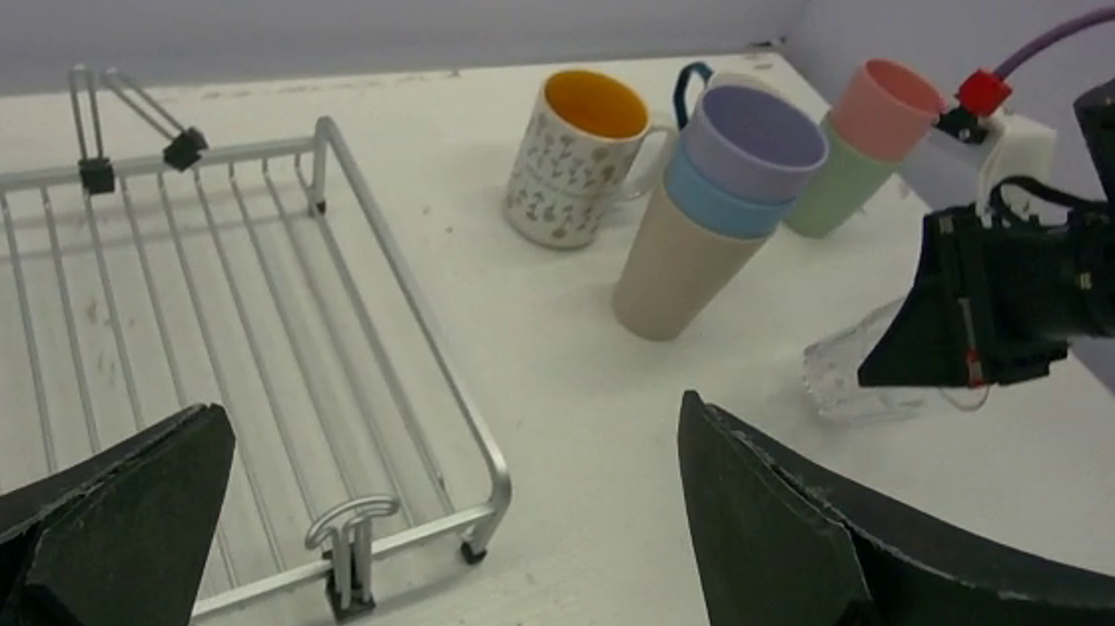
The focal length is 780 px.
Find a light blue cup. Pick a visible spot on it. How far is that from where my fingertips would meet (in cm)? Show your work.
Where the fingertips would meet: at (446, 448), depth: about 14.8 cm
Light blue cup: at (719, 212), depth: about 48.9 cm
Ahead = object depth - fingertip depth = 48.9 - 14.8 = 34.1 cm
Right of the fingertips: about 15.3 cm
Down from the fingertips: about -9.2 cm
Distance = sqrt(ahead^2 + right^2 + down^2) = sqrt(34.1^2 + 15.3^2 + (-9.2)^2) = 38.5 cm
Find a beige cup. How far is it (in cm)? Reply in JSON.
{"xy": [683, 264], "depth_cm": 53.1}
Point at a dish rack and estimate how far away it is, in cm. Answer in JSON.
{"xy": [30, 313], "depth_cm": 49.2}
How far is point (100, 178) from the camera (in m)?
0.492
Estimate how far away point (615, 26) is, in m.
0.851
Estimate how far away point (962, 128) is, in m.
0.423
